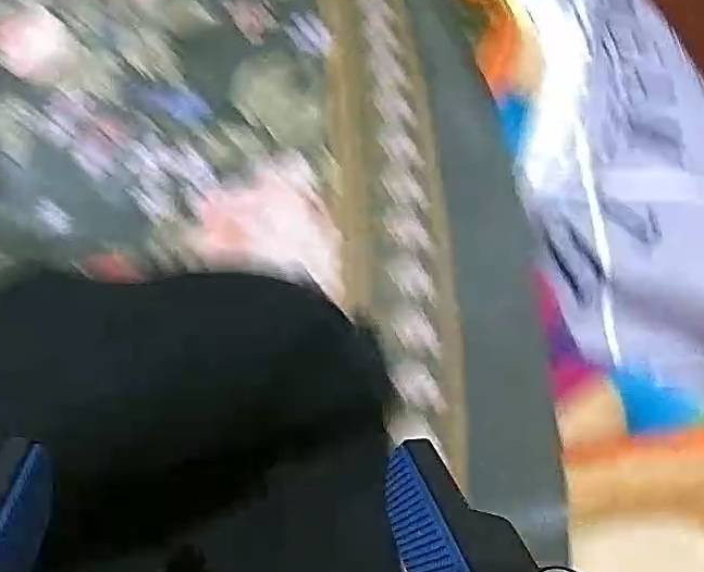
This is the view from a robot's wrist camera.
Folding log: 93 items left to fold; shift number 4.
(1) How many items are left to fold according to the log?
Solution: There are 93 items left to fold.
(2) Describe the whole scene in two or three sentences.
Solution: A blurry view looks down on a dark green floral surface with a patterned border, and a large black item lies over part of it near the blue-padded gripper fingers. To the right is a pale grey-lavender item with dark markings, along with patches of orange, blue and pink.
(3) How far is the floral cover at (39,27) from where the picture was taken (cm)? Leave out the unit.
Solution: 26.8
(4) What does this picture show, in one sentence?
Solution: It shows a blurred close view of gripper fingers by a black item on a flower-patterned surface, with a pale item and bright colours off to the right.
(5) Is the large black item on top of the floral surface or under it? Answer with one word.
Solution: On
